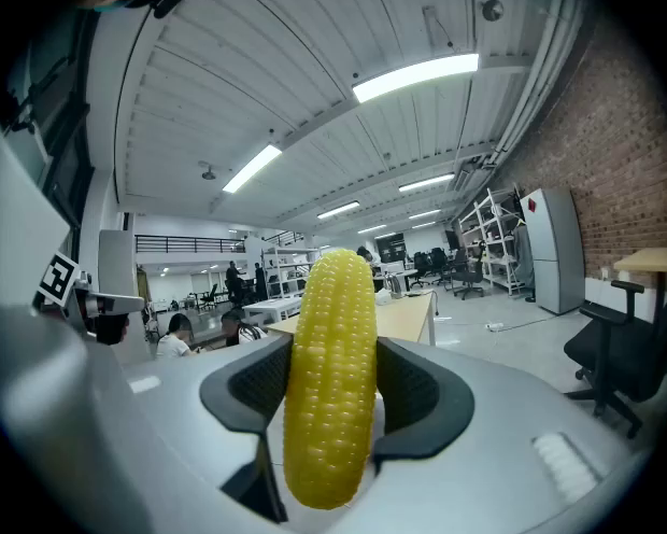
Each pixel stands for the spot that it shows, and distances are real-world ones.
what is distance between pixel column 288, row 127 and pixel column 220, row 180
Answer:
Roughly 5.1 ft.
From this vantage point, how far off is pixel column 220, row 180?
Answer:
Maybe 7.3 ft.
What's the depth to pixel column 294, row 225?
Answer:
16.6 ft or so.
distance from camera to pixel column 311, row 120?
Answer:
4.9 ft, roughly.
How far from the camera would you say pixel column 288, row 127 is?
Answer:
Maybe 5.1 ft.
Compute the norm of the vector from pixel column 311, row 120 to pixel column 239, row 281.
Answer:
That's roughly 15.1 ft.
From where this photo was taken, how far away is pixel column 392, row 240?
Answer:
Somewhere near 19.1 ft.
